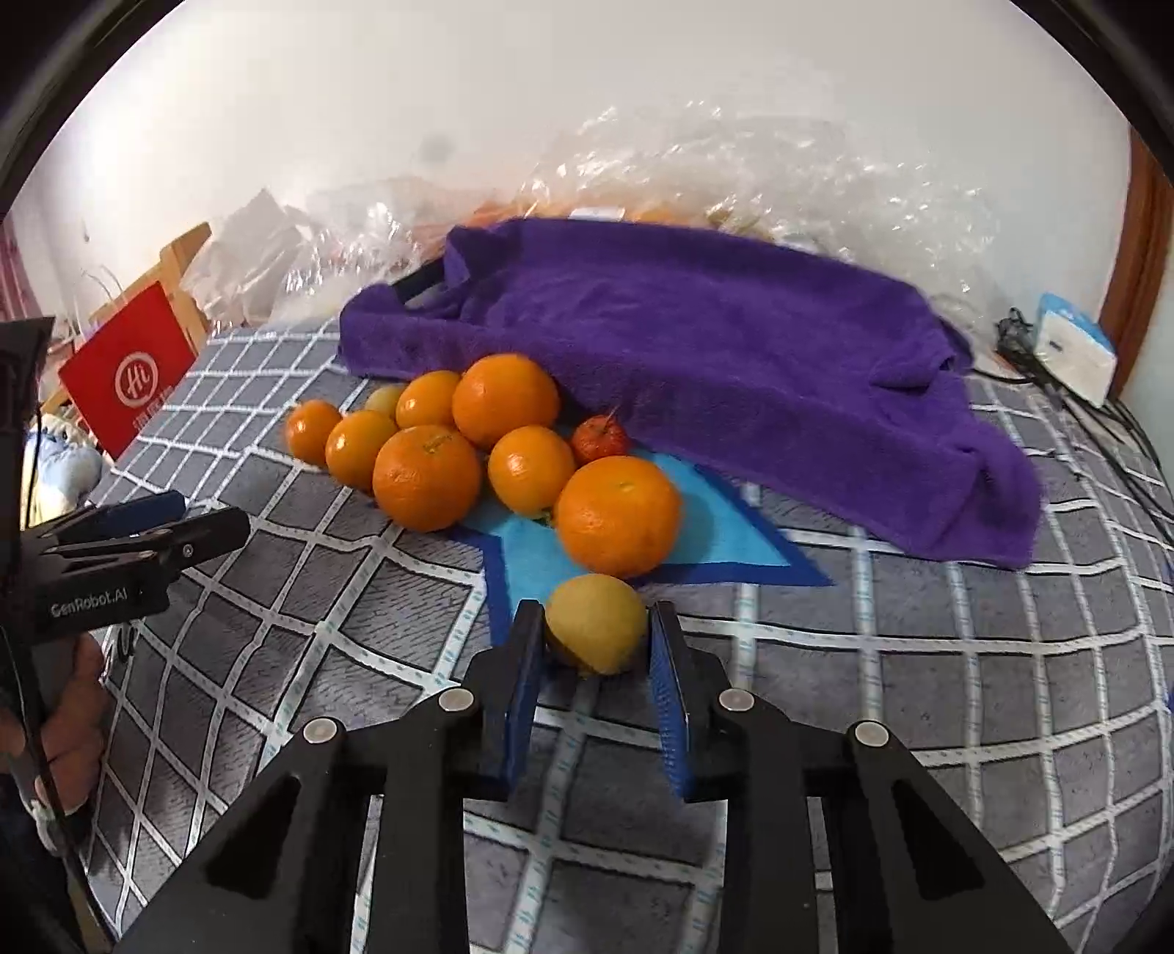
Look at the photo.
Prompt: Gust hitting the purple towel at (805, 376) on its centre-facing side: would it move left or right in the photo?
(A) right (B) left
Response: A

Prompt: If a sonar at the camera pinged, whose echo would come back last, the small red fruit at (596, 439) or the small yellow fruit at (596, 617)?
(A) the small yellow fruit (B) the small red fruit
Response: B

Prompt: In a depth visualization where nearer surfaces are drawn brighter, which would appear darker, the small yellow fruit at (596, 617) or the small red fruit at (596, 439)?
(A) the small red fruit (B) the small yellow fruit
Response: A

